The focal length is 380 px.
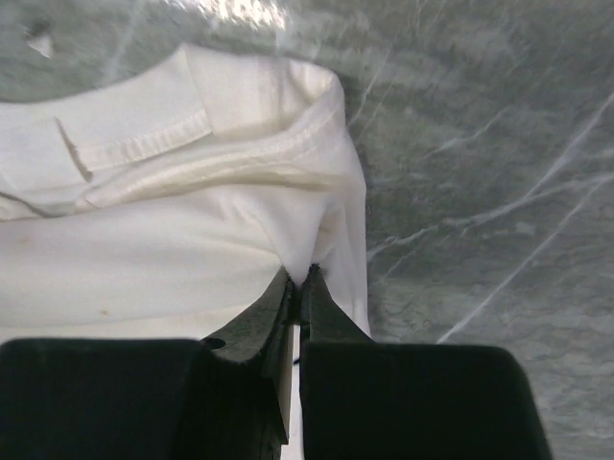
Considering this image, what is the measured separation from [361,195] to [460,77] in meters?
0.056

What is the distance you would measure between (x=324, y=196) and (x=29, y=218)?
0.430 ft

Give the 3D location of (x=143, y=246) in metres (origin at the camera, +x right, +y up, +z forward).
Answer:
(-0.072, -0.008, 0.157)

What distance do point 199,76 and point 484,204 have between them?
0.401ft

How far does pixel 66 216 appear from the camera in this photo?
16.0cm

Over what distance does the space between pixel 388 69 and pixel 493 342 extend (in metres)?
0.138

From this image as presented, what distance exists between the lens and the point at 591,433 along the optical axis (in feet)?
0.675

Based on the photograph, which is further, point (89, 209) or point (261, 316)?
point (89, 209)

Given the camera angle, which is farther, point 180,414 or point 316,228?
point 316,228

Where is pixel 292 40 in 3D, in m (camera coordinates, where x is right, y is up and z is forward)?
(-0.008, 0.067, 0.133)

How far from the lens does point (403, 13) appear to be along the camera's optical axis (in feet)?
0.418

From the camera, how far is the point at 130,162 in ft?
0.498

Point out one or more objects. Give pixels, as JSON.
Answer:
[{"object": "collar band", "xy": [143, 145]}]

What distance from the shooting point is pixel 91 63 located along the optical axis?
14.1 cm

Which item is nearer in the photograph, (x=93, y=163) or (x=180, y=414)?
(x=180, y=414)

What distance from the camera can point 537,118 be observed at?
13.9 cm

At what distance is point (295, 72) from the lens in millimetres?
136

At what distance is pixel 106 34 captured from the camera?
136 millimetres
